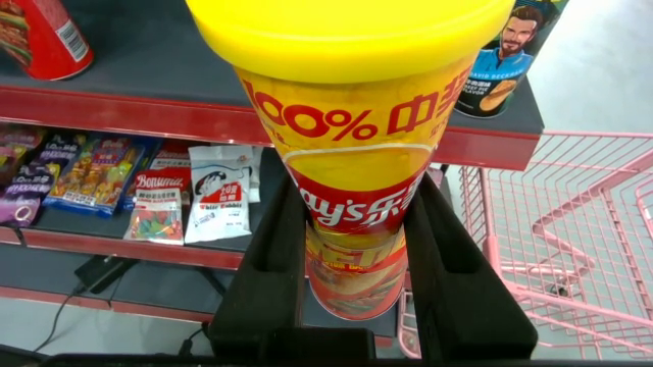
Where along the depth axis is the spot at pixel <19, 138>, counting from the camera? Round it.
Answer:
approximately 33 in
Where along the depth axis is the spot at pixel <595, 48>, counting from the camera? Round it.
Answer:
approximately 79 in
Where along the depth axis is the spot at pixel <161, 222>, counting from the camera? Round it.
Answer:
approximately 28 in
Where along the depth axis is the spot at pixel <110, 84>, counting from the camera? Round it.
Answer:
approximately 14 in
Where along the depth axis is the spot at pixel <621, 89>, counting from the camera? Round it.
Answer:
approximately 73 in
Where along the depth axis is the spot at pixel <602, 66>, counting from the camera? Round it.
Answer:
approximately 77 in
